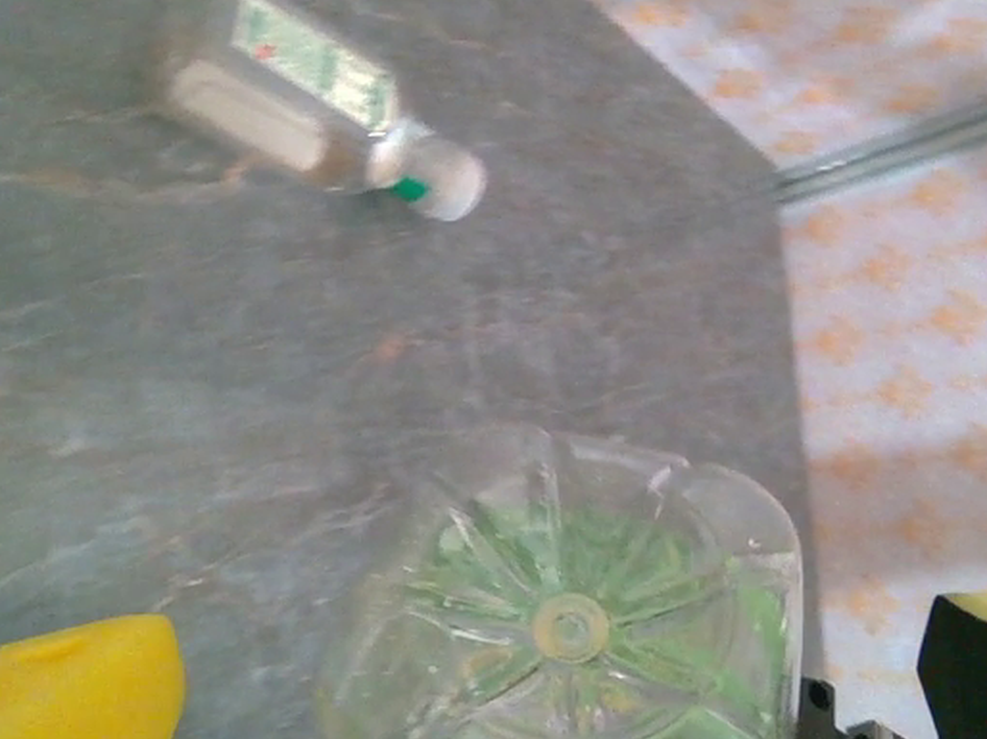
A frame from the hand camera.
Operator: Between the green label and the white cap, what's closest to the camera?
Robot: The green label.
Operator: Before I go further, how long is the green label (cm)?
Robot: ~7.5 centimeters.
